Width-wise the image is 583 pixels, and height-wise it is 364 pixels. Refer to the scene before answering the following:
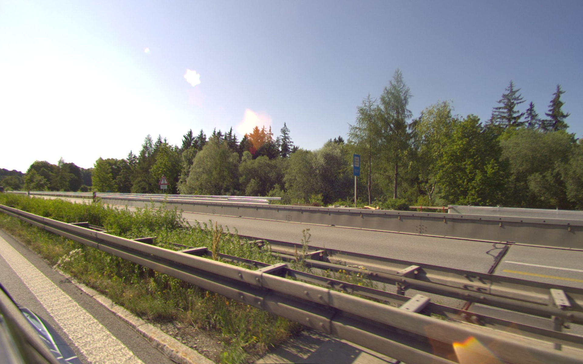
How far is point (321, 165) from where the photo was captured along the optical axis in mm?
40669

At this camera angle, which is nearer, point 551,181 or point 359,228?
point 359,228

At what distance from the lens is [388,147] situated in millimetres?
20967

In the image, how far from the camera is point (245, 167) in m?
52.9

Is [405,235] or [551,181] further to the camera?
[551,181]

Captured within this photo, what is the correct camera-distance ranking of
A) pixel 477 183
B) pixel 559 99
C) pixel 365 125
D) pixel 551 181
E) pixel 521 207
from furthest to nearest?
pixel 559 99 → pixel 551 181 → pixel 365 125 → pixel 477 183 → pixel 521 207

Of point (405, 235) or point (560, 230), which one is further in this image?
point (405, 235)

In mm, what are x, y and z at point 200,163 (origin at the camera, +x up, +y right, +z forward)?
(3448, -17058, 59888)

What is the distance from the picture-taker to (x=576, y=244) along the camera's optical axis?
305 inches

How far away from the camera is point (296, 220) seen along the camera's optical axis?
13867mm

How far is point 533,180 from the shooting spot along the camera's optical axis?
24734 mm

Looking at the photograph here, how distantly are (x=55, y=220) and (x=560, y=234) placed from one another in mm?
13268

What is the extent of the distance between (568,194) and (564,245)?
2634cm

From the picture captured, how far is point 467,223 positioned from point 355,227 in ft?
12.6

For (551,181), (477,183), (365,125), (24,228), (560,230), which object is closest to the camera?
(560,230)

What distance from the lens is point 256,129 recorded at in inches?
3146

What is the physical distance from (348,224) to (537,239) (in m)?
5.82

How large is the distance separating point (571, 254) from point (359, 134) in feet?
49.1

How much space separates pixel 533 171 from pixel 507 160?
37.0ft

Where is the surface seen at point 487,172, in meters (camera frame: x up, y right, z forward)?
(0.44, 10.79, 16.27)

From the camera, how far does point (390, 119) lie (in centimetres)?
2232

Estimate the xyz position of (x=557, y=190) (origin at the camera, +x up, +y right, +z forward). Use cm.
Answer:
(-71, 2152, 2407)

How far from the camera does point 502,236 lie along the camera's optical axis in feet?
28.9
